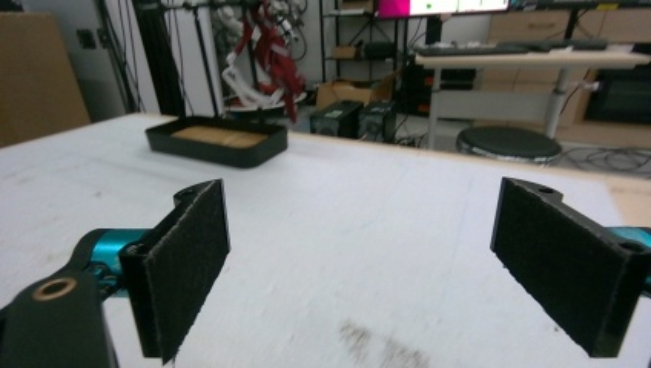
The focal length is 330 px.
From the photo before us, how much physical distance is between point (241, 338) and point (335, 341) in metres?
0.054

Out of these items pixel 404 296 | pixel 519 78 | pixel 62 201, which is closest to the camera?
pixel 404 296

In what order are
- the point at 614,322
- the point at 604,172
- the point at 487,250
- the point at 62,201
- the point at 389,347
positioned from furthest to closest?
the point at 604,172, the point at 62,201, the point at 487,250, the point at 389,347, the point at 614,322

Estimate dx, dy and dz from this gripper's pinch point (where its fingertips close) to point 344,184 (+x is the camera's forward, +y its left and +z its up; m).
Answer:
(0.252, -0.012, 0.005)

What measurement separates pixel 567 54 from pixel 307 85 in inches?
99.18

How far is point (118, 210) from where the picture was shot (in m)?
0.334

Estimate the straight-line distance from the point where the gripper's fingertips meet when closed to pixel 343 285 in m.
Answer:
0.132

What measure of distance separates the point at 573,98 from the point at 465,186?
241.0 cm

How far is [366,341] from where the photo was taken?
188 millimetres

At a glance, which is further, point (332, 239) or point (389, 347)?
point (332, 239)

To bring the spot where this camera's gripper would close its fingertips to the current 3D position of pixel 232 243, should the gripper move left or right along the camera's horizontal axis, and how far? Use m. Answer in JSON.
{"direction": "left", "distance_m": 0.086}

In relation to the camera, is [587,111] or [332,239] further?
[587,111]

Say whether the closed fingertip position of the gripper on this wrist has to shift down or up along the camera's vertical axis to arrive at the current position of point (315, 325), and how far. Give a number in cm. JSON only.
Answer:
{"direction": "down", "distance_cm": 7.9}

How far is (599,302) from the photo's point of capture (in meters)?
0.065

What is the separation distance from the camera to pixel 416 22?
2.991 meters

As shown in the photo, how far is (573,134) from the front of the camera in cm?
225.5

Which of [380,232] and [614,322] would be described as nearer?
[614,322]

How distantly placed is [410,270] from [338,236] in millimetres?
67

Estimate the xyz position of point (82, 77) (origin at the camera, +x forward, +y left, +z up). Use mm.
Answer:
(2054, 1508, 659)

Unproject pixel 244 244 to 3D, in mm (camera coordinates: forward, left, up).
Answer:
(275, 66, -50)

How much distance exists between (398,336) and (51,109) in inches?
68.02

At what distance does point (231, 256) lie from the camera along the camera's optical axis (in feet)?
0.855

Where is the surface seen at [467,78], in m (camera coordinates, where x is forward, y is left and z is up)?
(2.525, -1.080, 0.795)

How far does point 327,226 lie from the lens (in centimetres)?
29.4

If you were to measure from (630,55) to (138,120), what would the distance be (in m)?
1.613

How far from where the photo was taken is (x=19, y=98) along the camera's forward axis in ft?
4.158

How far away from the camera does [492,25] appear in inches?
87.17
